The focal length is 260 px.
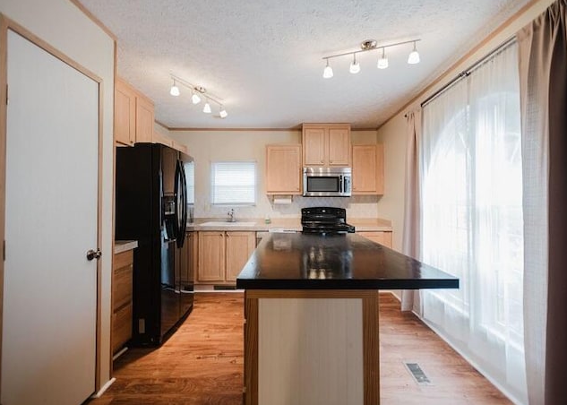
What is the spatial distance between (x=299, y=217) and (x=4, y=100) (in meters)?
3.57

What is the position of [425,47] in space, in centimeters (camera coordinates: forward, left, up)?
(203, -112, 123)

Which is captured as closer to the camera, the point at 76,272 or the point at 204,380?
the point at 76,272

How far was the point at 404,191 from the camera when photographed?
3.17m

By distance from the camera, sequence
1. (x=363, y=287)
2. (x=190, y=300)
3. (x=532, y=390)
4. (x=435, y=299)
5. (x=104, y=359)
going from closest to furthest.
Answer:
(x=363, y=287), (x=532, y=390), (x=104, y=359), (x=435, y=299), (x=190, y=300)

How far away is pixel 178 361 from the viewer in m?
2.12

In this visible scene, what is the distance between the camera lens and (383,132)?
4.05 m

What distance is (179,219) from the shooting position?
8.71 ft

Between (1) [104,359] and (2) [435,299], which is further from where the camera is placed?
(2) [435,299]

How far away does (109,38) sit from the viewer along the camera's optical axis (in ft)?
6.02

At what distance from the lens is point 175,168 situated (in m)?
2.58

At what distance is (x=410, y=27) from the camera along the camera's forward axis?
1.78 metres

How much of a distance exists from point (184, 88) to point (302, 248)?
2.25 m

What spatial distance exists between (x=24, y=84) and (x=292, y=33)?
5.21ft

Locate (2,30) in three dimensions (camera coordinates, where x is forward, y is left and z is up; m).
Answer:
(1.14, 1.25, 0.77)

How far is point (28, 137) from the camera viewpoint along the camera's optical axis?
125 centimetres

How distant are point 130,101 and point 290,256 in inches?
94.9

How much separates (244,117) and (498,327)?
3542mm

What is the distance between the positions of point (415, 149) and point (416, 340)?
196cm

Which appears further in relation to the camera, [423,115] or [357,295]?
[423,115]

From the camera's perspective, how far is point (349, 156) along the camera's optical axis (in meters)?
3.98

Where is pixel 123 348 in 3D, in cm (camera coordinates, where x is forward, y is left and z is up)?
(227, 142, -129)

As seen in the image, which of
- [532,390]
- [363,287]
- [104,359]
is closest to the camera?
[363,287]
